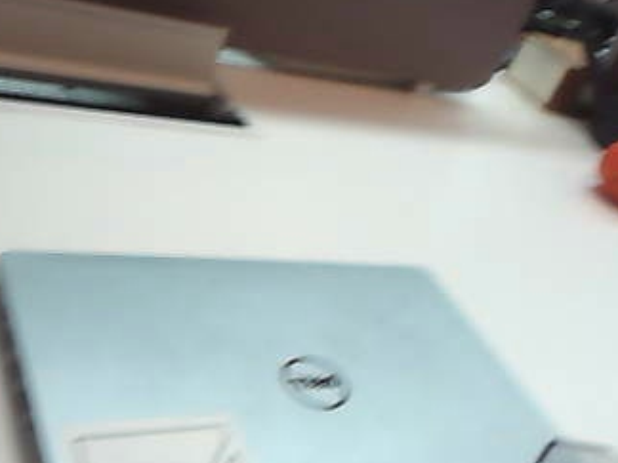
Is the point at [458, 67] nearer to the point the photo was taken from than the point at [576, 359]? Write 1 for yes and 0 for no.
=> 0
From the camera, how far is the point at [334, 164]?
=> Approximately 81.5 centimetres
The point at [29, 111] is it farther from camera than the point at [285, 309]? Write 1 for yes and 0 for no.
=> 1
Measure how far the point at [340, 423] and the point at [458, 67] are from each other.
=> Approximately 69.7 centimetres
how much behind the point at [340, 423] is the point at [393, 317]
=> Approximately 11.2 centimetres
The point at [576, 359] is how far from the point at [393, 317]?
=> Approximately 18.4 centimetres
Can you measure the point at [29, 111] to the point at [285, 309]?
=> Approximately 28.1 centimetres
